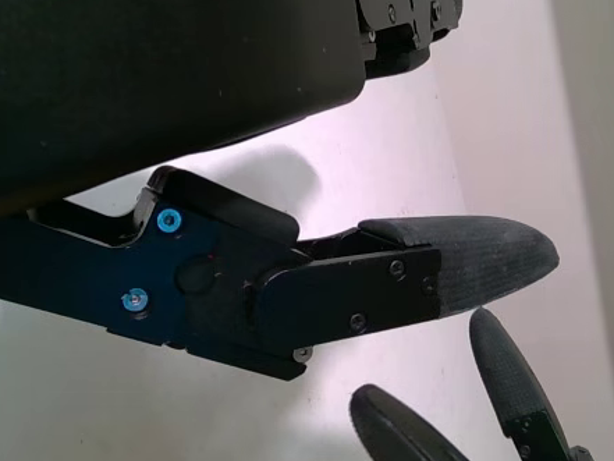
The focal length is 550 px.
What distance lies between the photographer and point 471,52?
0.46m

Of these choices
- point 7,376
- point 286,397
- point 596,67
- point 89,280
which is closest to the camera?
point 89,280

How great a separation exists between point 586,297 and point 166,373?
0.42 metres

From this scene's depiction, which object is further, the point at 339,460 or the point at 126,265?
the point at 339,460

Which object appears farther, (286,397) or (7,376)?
(286,397)

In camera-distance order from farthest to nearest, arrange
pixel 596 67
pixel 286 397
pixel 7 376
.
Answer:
pixel 596 67 > pixel 286 397 > pixel 7 376

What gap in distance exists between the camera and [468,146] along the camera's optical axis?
0.49 m

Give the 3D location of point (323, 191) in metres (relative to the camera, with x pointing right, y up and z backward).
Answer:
(0.010, 0.023, -0.316)

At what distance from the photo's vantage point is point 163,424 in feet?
0.67

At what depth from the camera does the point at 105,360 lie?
188mm

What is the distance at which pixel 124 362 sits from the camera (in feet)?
0.64

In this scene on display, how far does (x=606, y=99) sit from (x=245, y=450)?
14.97 inches

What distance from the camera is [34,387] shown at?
16.6 cm

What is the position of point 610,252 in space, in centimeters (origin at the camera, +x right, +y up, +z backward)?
(26.3, -1.9, -46.5)

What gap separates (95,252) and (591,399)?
0.57 meters

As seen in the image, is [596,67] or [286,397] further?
[596,67]

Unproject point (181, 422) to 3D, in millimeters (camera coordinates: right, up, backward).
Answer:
(-48, -73, -211)

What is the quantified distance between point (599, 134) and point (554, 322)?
184 mm

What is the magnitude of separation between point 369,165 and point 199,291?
0.30 m

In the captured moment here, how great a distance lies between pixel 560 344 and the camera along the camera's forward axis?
521 millimetres

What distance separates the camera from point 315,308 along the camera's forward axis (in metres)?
0.09

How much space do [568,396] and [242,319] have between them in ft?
1.79

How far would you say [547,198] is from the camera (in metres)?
0.48
